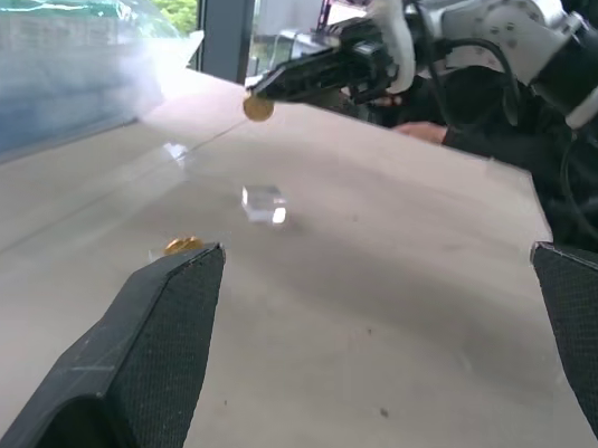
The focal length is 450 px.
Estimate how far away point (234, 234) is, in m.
0.33
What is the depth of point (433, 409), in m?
0.23
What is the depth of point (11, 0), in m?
0.32
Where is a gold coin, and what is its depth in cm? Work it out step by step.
Position in the image: (257, 108)
Opposite edges: (244, 105), (272, 114)
Span in pixels = sqrt((272 - 244)^2 + (114 - 105)^2) = 29 px
True span ≈ 2.3 cm
Depth = focal length * true span / span in pixels = 450 * 2.3 / 29 = 35.7 cm
